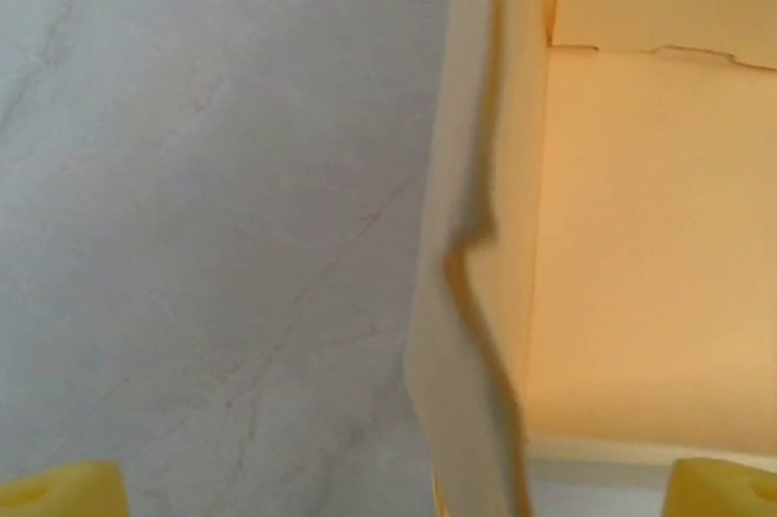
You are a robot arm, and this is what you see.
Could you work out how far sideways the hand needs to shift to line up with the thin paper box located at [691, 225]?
Right by 0.095 m.
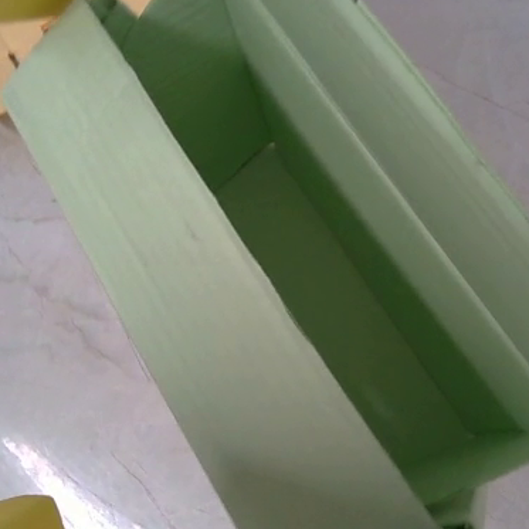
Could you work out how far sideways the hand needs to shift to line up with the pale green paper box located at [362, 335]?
Right by 0.014 m.
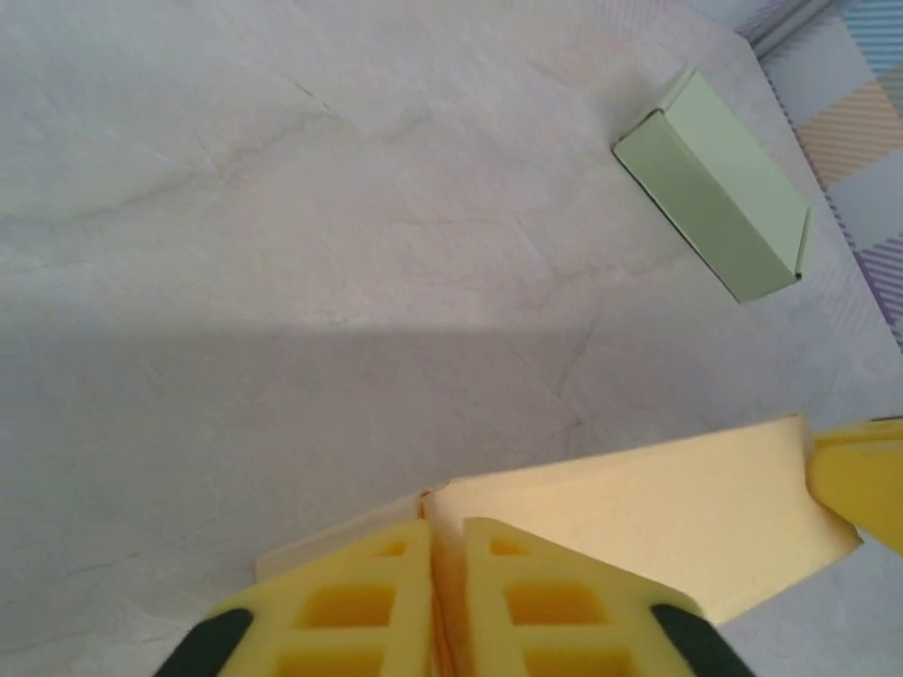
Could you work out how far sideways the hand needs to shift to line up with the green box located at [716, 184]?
Right by 0.177 m.
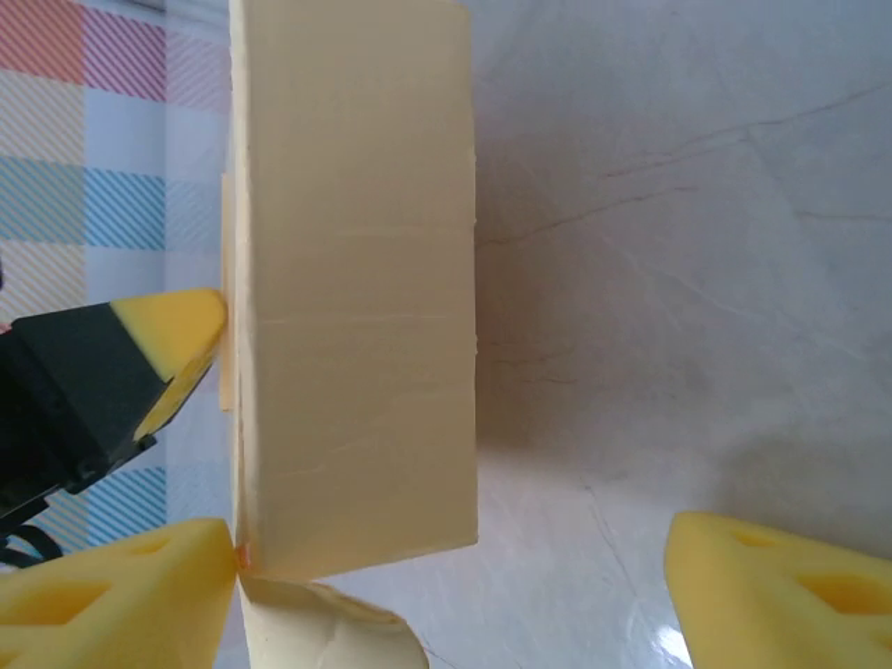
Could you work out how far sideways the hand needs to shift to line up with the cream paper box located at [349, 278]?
Left by 0.016 m.
